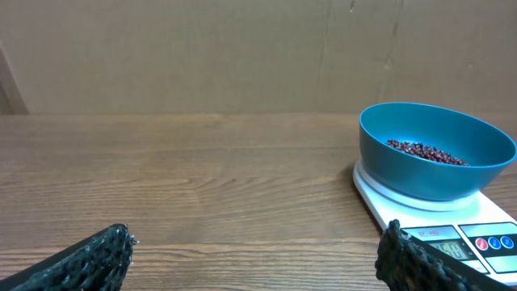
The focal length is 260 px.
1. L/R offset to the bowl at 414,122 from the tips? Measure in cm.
23.4 centimeters to the right
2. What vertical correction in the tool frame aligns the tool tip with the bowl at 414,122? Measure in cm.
6.9 centimeters down
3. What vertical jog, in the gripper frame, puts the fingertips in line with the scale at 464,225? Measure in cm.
13.7 centimeters down
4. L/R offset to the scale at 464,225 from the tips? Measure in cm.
23.0 centimeters to the right
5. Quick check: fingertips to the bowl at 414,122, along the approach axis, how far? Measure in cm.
30.0 centimeters
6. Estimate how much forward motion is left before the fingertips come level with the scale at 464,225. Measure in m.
0.153 meters
